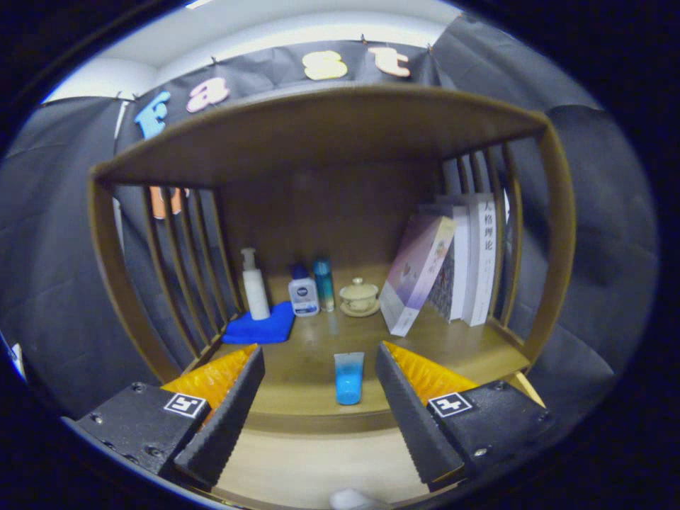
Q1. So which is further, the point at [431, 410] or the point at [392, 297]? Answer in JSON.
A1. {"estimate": "point at [392, 297]"}

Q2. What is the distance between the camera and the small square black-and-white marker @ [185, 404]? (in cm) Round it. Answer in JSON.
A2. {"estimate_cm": 5}

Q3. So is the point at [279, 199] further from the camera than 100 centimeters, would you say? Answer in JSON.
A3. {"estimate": false}

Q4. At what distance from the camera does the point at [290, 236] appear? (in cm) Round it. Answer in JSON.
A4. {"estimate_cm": 53}

